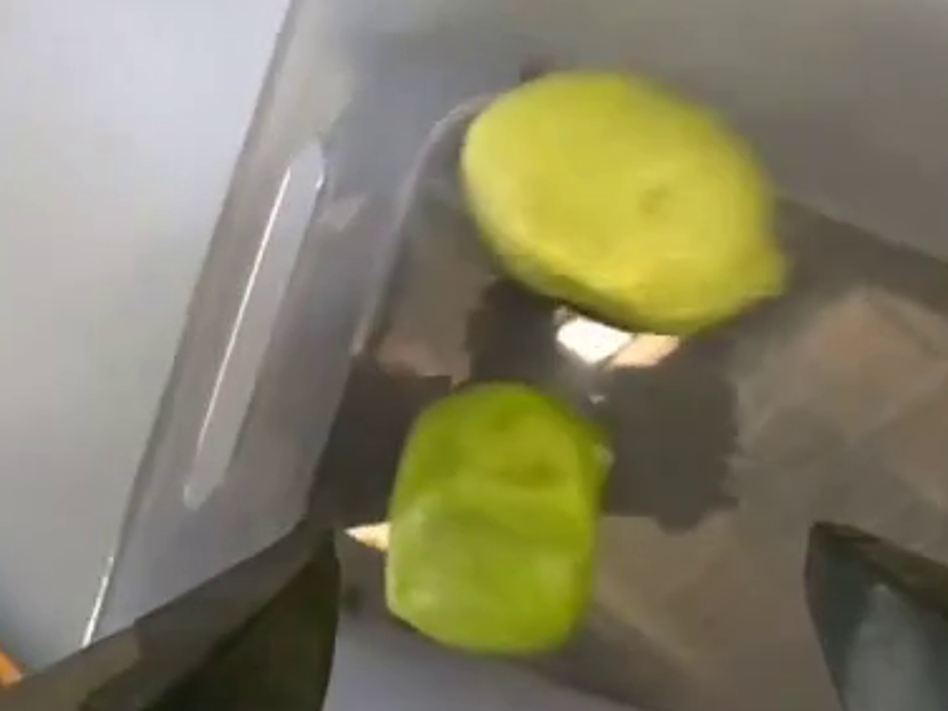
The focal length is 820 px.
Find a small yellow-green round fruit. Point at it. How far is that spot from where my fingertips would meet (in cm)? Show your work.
Where the fingertips would meet: pixel (579, 557), depth ≈ 11.0 cm
Small yellow-green round fruit: pixel (505, 457), depth ≈ 13.1 cm
Forward = object depth − fingertip depth = 13.1 − 11.0 = 2.1 cm
Right of the fingertips ≈ -1.0 cm
Down from the fingertips ≈ -1.2 cm
Total distance = √(forward² + right² + down²) = √(2.1² + (-1.0)² + (-1.2)²) = 2.6 cm
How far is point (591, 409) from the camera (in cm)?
18.4
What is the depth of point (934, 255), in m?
0.182
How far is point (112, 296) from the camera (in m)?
0.178
